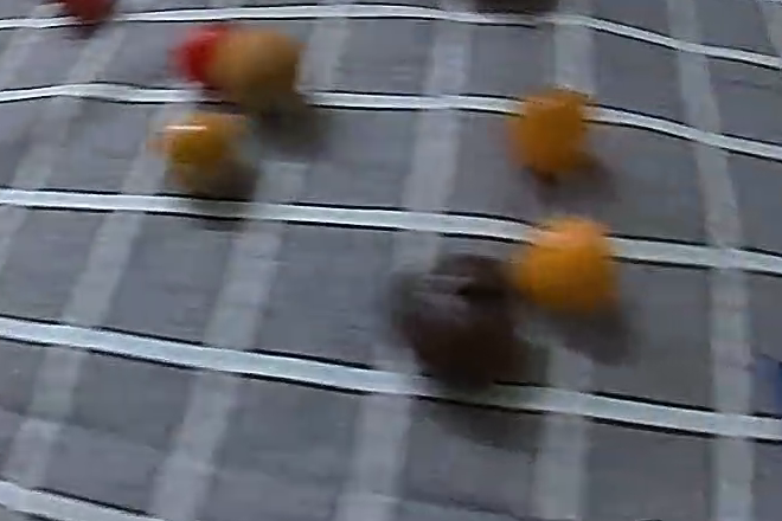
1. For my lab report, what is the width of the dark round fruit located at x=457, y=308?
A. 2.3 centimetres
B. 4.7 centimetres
A
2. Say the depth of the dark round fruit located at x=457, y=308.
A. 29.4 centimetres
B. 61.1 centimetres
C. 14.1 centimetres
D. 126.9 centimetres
C
